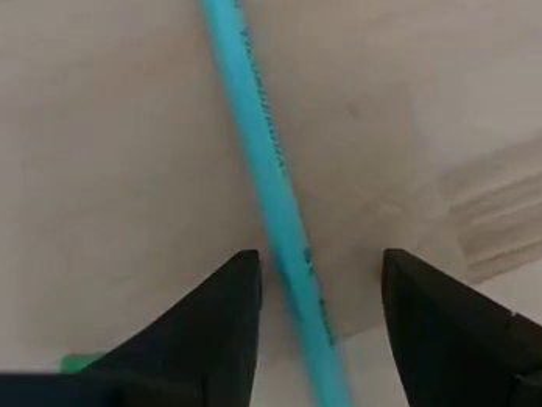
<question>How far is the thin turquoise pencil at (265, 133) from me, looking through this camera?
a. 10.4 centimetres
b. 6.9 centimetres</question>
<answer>a</answer>
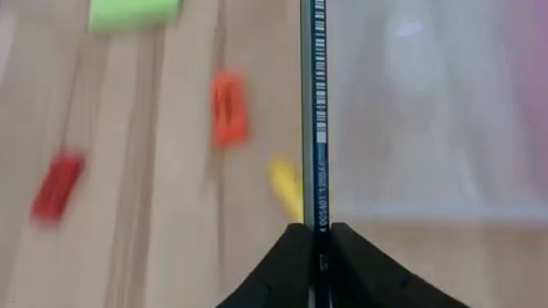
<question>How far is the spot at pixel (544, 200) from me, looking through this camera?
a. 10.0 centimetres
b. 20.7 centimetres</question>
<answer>b</answer>
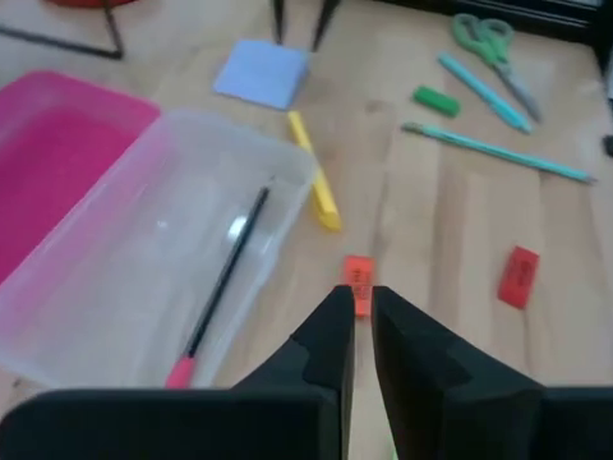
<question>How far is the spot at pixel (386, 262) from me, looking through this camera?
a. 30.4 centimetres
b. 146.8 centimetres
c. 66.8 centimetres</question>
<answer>a</answer>
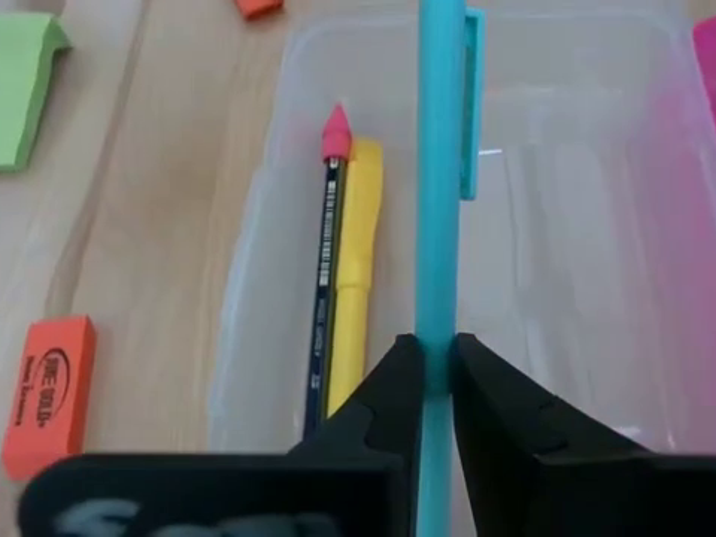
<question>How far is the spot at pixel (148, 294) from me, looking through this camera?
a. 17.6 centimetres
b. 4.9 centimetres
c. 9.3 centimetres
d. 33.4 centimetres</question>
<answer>a</answer>
